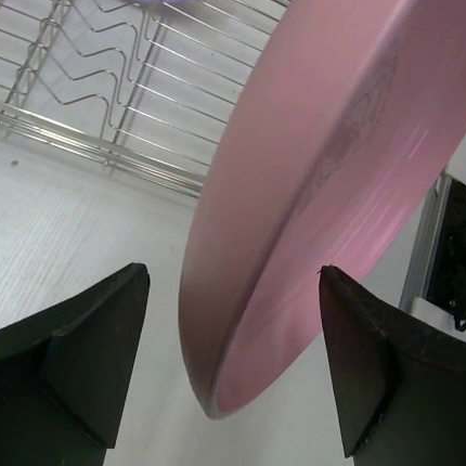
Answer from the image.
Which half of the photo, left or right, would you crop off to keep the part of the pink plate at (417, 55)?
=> left
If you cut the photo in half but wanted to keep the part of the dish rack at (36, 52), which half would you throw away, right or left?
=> right
